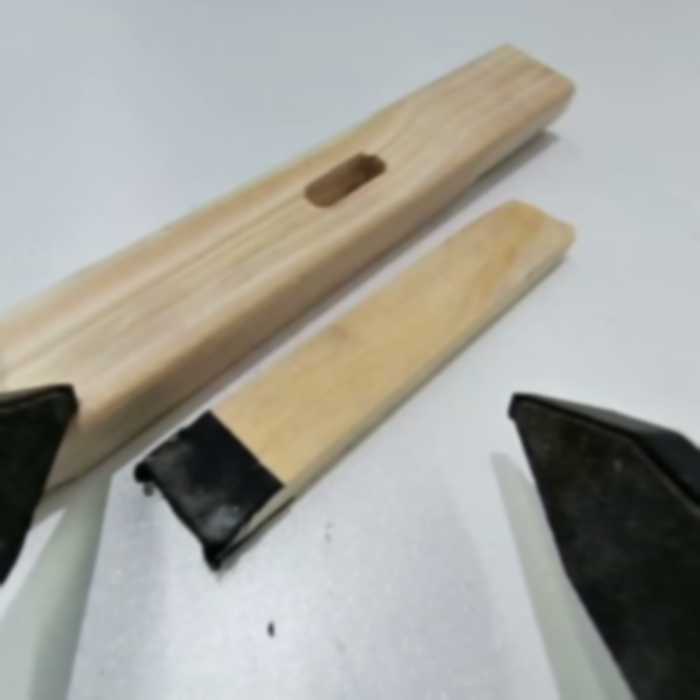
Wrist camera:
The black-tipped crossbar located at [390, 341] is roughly 2.9 cm across.
